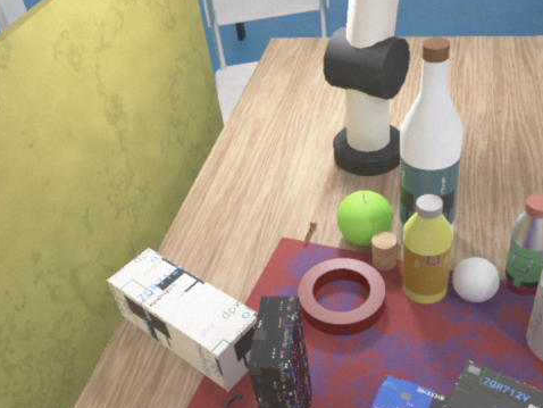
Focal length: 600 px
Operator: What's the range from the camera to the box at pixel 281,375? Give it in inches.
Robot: 21.4 inches
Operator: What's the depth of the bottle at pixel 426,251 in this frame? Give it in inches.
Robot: 28.4 inches
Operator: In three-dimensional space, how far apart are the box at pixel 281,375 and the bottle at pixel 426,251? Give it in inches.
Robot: 10.6 inches
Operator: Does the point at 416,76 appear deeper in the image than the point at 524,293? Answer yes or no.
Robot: Yes
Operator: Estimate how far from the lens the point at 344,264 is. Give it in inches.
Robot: 32.3 inches
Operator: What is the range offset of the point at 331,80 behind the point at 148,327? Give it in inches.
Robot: 5.9 inches
